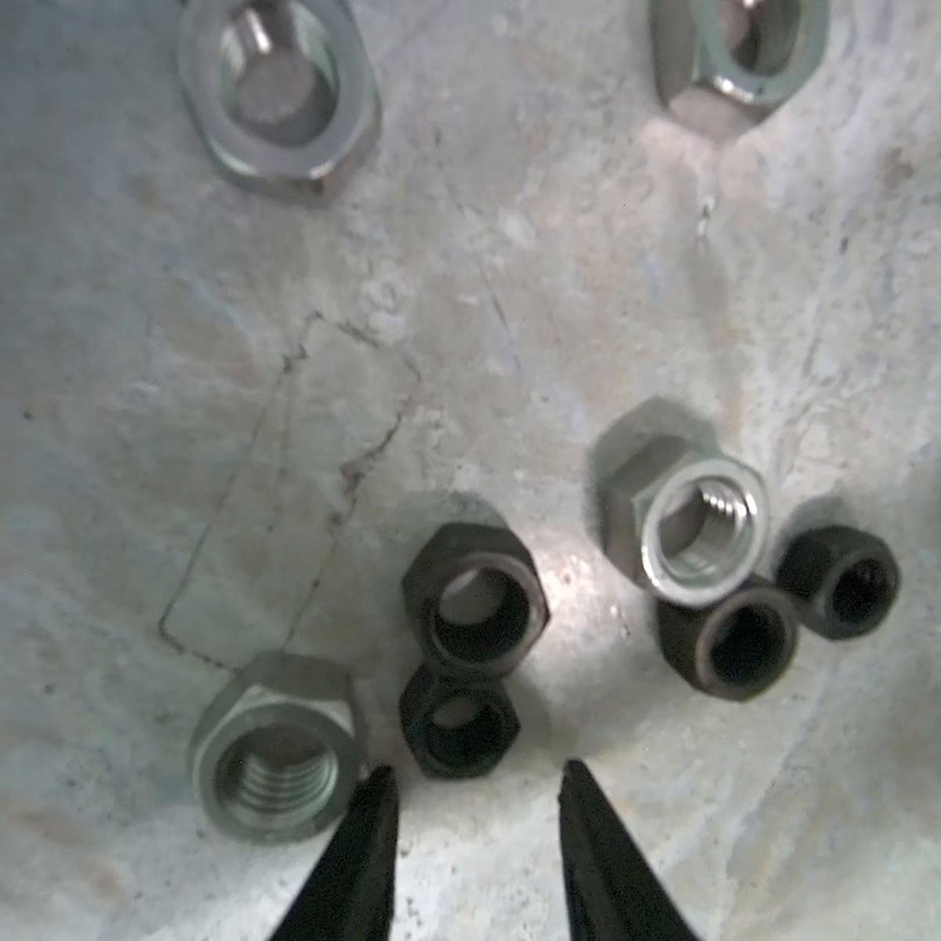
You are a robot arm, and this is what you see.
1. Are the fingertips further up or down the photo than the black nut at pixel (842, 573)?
Down
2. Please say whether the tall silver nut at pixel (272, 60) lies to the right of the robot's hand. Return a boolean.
False
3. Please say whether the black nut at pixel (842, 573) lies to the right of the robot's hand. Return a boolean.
True
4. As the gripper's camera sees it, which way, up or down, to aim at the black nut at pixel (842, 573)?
up
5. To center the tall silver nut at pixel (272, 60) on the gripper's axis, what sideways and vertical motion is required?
Left by 1.0 inches, up by 4.0 inches
